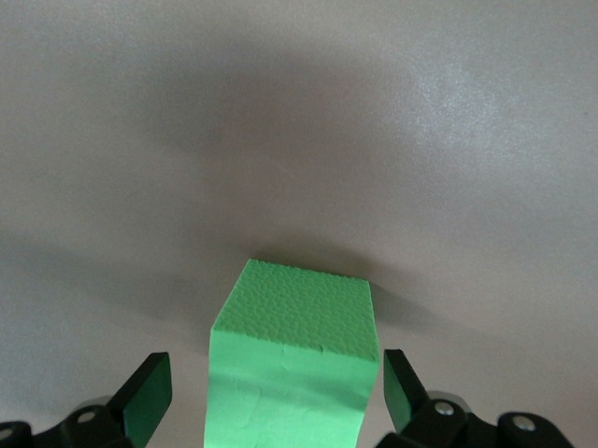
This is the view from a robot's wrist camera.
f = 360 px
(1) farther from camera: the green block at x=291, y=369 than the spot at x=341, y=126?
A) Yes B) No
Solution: B
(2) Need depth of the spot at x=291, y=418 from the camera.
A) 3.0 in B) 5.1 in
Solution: B
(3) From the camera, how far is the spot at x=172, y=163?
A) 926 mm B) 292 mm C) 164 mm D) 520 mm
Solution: C
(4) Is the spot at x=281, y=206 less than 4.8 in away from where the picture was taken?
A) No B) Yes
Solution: A
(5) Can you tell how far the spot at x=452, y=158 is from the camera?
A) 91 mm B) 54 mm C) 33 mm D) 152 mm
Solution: D
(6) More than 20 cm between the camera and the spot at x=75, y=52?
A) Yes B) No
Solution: B
